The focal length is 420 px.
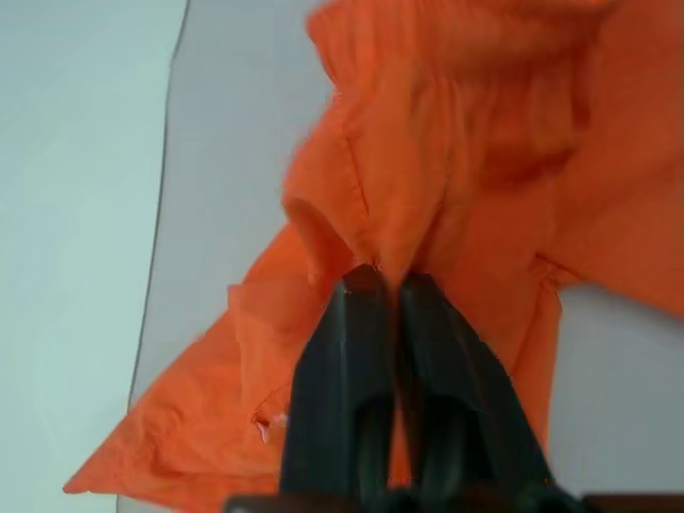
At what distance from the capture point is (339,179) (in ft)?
0.298

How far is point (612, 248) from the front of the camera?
0.573 ft

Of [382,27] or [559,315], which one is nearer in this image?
[382,27]

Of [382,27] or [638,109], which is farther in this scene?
[638,109]

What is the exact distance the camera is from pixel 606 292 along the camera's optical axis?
0.186 metres

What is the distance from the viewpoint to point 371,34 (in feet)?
0.323

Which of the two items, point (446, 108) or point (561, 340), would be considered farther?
point (561, 340)

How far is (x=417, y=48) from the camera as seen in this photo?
97 mm

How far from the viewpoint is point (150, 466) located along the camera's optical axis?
7.91 inches

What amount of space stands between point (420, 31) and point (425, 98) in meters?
0.017

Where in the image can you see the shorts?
[461,160]

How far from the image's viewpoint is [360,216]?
0.294 ft

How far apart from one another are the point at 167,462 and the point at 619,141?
25.2 cm

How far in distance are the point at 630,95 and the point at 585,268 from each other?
7.8 cm

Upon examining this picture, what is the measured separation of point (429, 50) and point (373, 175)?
34mm

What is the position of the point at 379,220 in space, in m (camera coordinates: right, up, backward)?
(0.008, 0.007, -0.088)

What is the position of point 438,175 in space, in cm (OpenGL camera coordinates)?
(2.1, 1.7, -8.9)

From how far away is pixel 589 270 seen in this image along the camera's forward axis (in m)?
0.174
